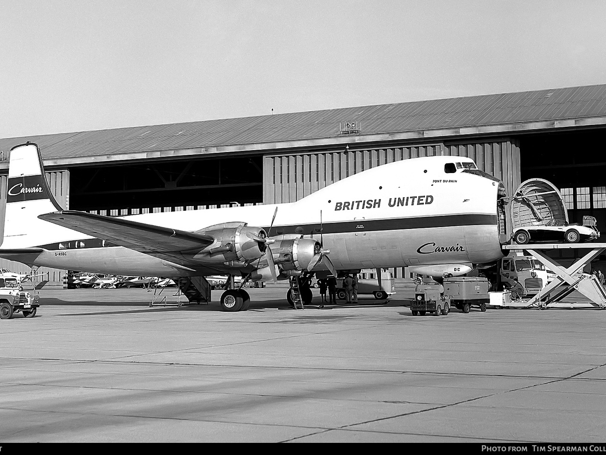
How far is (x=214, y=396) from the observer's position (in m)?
8.23

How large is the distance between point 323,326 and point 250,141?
3292cm

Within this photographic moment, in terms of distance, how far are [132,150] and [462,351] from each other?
4491 cm

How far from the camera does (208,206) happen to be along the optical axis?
71518 mm

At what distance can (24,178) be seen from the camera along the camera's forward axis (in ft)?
109

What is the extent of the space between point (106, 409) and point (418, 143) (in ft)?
131

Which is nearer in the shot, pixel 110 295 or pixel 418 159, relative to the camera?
pixel 418 159

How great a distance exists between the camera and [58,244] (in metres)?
31.5

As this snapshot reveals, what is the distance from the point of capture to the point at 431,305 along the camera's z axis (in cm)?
2301

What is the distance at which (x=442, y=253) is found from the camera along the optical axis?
2597 cm

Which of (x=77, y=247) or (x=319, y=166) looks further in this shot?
(x=319, y=166)

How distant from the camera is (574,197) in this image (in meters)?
70.0

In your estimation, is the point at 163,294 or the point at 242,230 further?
the point at 163,294

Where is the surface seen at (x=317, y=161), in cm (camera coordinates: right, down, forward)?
(108, -493, 4842)

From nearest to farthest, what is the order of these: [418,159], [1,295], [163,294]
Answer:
[1,295]
[418,159]
[163,294]

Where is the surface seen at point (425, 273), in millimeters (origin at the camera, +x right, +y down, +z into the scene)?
(5074, 1894, 26818)

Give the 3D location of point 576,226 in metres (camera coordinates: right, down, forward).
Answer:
(13.05, -0.06, 31.20)

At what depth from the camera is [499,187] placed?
84.9 feet

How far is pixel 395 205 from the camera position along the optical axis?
86.8 ft

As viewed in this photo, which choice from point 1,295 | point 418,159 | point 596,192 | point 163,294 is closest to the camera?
point 1,295

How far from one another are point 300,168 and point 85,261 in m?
21.6

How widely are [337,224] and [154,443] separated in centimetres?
2175

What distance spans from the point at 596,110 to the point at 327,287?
72.0ft
